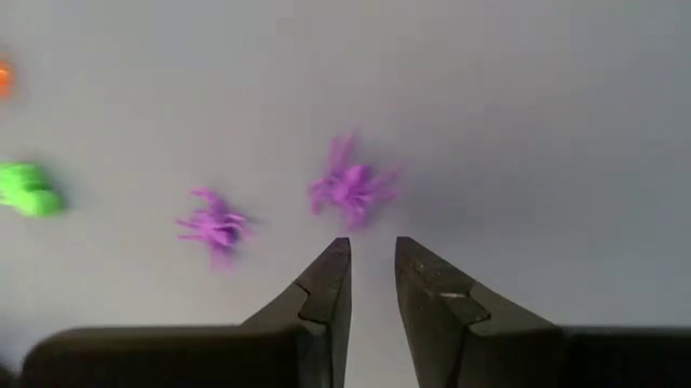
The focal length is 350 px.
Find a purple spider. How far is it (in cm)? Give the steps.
Position in the image: (349, 188)
Edge pixels: (327, 170), (389, 200)
Size in the image = √((389 − 327)² + (200 − 170)²) = 69 px
Actual size ≈ 2.4 cm
Depth = focal length × actual size ÷ size in the image = 350 × 2.4 ÷ 69 = 12.2 cm
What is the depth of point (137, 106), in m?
0.14
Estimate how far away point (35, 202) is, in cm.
15.6
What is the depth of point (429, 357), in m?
0.08
